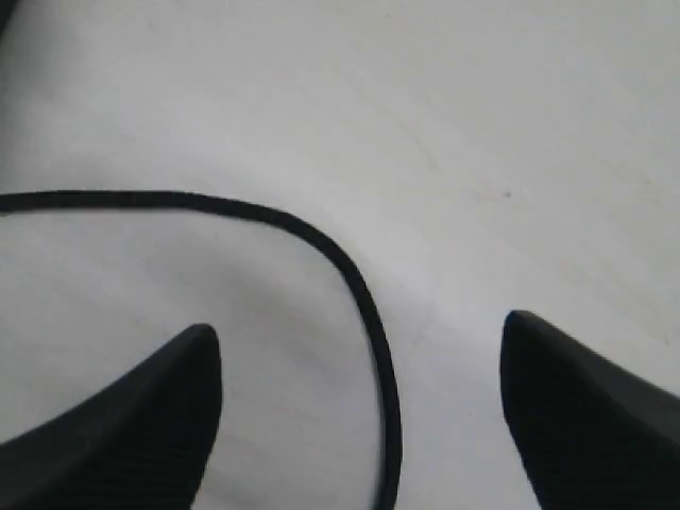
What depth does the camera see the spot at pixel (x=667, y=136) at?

261mm

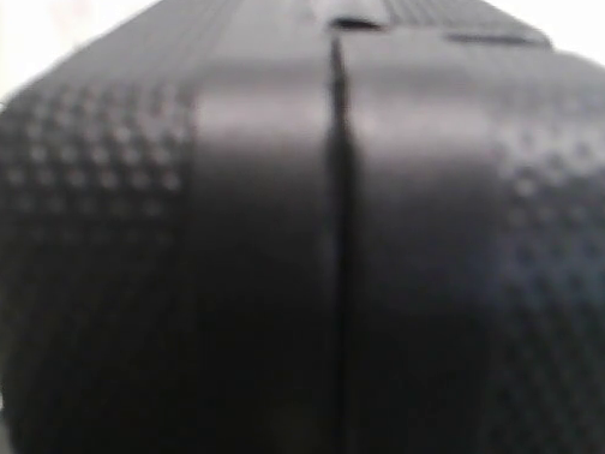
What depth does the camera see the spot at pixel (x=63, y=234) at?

48mm

